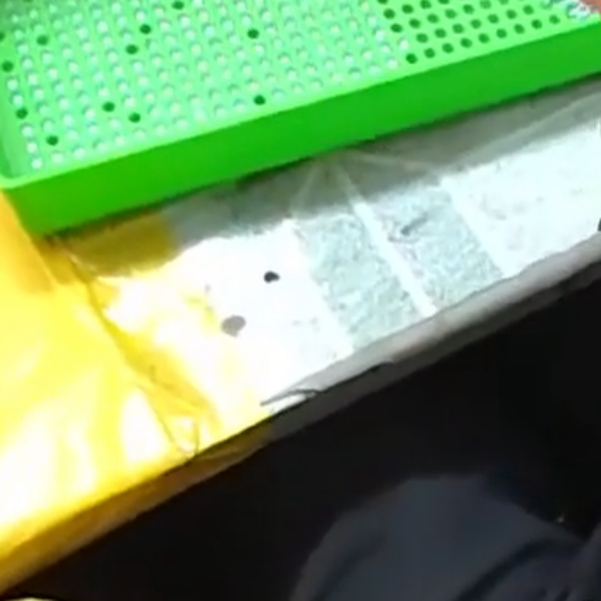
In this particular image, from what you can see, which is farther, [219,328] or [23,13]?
[23,13]

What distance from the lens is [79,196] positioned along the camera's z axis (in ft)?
1.131

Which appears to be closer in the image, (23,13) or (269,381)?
(269,381)

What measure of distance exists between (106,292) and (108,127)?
0.190ft

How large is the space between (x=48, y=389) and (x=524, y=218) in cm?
16.4

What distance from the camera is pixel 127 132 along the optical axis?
37.4 cm

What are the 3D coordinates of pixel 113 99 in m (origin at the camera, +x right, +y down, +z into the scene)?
(-0.063, -0.068, 0.380)

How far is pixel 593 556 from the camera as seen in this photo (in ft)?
1.347

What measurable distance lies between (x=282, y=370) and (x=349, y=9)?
0.453 ft

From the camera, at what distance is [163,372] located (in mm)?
342

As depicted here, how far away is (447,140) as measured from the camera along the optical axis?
14.99 inches

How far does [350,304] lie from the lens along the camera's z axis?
1.164 ft

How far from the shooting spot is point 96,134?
374 mm

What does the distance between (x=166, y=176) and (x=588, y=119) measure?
0.492 feet

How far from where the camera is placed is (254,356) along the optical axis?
1.130 ft

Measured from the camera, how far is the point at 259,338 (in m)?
0.347

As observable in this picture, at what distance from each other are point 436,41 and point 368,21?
26 millimetres

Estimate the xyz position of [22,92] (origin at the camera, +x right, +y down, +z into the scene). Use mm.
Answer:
(-93, -70, 382)

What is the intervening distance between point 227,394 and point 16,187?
87mm

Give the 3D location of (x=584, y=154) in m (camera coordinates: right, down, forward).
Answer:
(0.099, -0.051, 0.380)
